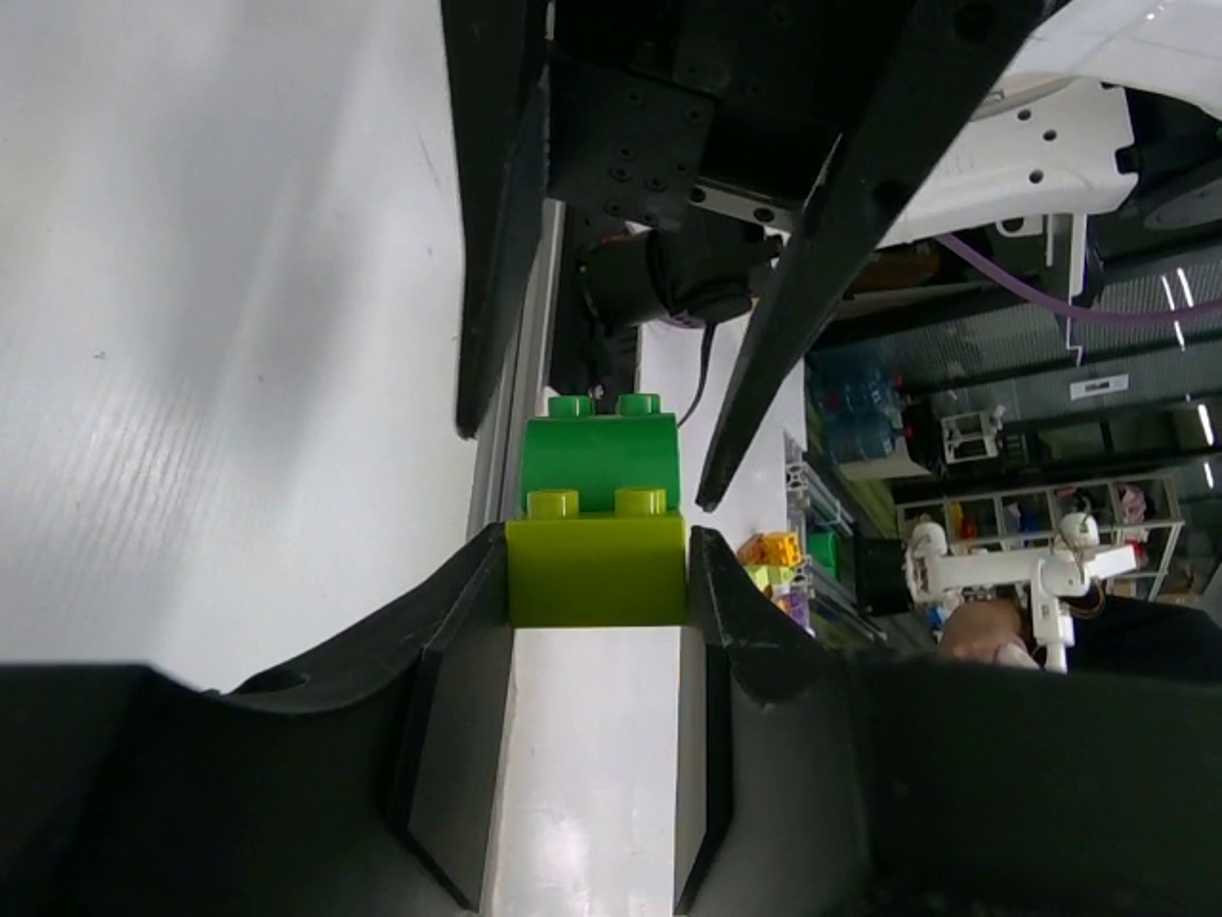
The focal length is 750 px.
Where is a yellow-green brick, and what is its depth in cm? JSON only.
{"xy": [583, 568], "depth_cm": 13.3}
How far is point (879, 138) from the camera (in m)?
0.14
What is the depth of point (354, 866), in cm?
7.2
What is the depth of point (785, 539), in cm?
77.1
